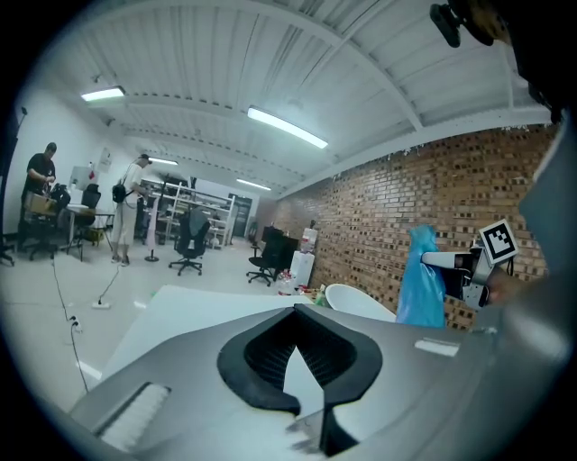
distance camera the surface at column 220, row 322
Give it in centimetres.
About 41.6cm from the camera.
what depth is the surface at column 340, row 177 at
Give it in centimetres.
About 224.3cm.
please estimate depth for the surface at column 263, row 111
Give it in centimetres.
Somewhere near 125.8cm.
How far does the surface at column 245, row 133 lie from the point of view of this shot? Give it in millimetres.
Depth: 2265mm.
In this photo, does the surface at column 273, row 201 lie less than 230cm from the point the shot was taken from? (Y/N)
N.
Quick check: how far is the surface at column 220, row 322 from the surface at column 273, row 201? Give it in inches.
About 203.9in, straight-line.
